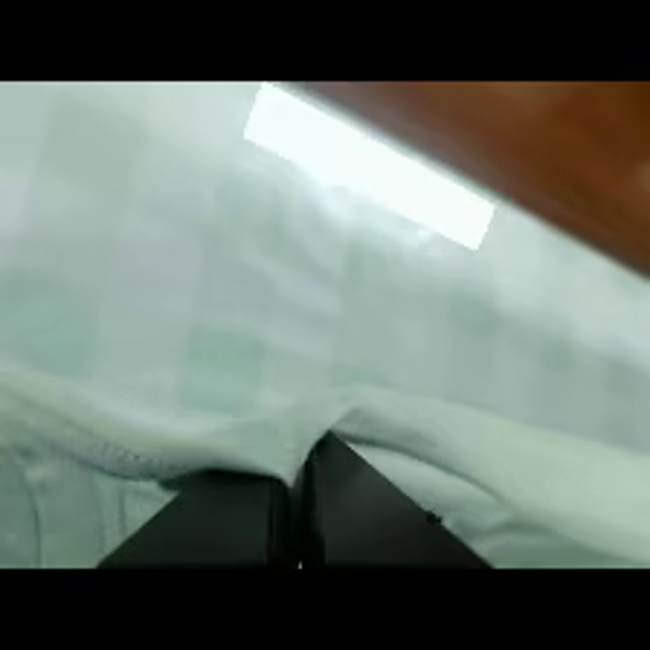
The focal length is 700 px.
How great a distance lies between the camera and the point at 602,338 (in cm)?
48.4

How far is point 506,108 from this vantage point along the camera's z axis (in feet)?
1.48

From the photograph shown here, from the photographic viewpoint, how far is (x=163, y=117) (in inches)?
12.54

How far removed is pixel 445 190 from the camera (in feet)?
1.37

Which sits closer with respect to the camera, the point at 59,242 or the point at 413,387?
the point at 59,242

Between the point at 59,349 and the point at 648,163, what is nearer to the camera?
the point at 59,349

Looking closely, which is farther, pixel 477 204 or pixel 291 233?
pixel 477 204

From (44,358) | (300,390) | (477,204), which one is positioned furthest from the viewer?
(477,204)

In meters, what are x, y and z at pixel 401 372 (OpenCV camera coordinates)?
(0.053, 0.020, 0.377)

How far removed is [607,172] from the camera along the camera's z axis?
1.651 ft

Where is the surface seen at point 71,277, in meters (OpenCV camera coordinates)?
(-0.095, -0.024, 0.284)

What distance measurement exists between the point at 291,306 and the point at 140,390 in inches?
3.47

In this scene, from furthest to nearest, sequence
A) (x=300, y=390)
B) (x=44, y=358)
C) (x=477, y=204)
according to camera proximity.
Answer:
(x=477, y=204) > (x=300, y=390) > (x=44, y=358)

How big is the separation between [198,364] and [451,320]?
163mm

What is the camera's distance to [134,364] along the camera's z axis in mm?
294

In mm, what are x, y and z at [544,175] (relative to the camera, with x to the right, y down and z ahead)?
(163, -109, 472)

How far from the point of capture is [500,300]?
431 mm

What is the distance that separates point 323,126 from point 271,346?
126 millimetres

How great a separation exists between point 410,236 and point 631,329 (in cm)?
21.4

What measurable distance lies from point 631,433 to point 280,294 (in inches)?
11.61

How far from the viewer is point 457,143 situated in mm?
427

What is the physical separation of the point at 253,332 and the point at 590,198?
0.984ft

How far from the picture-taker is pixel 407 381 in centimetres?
37.9
